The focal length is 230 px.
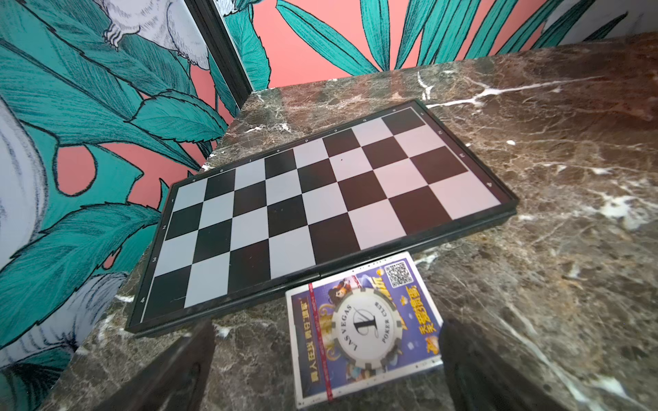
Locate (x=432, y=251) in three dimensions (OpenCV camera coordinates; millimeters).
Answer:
(82, 37, 173)

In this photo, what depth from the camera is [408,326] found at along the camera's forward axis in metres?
0.130

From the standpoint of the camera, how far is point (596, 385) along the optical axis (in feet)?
0.370

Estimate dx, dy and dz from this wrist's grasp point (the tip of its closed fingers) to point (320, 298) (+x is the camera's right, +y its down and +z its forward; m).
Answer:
(-0.002, 0.011, 0.056)

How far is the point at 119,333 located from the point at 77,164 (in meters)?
0.162

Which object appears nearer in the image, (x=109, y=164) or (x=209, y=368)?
(x=209, y=368)

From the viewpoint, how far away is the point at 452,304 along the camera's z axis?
0.149 m

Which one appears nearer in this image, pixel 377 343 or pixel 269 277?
pixel 377 343

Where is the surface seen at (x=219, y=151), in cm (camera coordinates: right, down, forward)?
(-14.8, -6.4, 32.9)

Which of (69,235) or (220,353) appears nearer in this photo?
(220,353)

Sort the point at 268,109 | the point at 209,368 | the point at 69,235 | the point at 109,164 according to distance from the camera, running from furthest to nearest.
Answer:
the point at 268,109, the point at 109,164, the point at 69,235, the point at 209,368

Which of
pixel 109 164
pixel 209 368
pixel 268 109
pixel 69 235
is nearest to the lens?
pixel 209 368

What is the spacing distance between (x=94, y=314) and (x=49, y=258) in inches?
2.84

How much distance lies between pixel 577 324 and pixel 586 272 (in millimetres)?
33

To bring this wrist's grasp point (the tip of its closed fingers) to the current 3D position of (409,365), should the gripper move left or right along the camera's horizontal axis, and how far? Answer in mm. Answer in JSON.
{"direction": "right", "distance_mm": 45}

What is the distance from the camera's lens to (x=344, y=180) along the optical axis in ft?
0.652

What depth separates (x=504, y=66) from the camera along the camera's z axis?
290 mm

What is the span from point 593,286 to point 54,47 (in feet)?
1.498

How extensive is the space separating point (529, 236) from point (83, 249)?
0.397 meters

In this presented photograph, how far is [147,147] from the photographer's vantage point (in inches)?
11.62

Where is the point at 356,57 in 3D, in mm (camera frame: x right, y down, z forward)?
(55, -221, 384)

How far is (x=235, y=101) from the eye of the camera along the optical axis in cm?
45.9

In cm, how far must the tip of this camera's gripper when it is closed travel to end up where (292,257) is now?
7.5

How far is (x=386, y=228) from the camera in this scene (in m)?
0.162

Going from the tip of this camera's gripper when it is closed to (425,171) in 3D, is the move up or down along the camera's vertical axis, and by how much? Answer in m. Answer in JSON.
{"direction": "up", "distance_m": 0.071}

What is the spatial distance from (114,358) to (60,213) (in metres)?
0.140

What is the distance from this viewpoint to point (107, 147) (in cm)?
25.5
